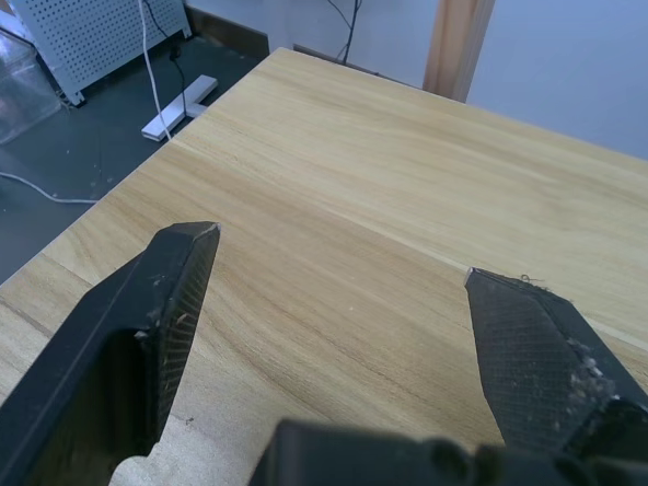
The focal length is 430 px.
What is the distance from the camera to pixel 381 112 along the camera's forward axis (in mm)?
258

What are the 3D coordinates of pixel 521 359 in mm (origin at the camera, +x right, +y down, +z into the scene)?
(36, 21, 79)

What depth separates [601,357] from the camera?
2.62 inches

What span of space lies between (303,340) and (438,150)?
128mm

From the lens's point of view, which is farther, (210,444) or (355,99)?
(355,99)

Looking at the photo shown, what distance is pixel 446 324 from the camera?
0.169 meters

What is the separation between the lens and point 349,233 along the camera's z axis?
0.205 meters

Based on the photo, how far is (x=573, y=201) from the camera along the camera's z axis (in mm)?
202

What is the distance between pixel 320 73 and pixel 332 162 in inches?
3.25

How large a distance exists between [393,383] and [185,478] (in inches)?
3.11

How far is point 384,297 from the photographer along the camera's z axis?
180 mm

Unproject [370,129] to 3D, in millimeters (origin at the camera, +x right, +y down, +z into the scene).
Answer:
(27, -66, 250)

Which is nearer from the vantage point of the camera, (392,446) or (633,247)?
(392,446)

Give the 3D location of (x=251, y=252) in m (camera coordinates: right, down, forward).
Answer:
(-0.034, 0.004, 0.206)

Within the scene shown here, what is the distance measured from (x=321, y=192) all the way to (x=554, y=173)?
0.116 metres

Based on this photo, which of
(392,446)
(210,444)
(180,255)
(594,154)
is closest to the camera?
(392,446)

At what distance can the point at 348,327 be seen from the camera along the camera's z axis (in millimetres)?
174

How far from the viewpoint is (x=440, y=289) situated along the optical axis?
0.590ft

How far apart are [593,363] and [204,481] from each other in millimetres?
130

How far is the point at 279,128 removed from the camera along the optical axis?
25.9cm

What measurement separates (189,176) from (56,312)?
0.096m

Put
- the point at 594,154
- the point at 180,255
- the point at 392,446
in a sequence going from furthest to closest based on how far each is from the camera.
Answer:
1. the point at 594,154
2. the point at 180,255
3. the point at 392,446

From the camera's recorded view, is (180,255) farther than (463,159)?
No
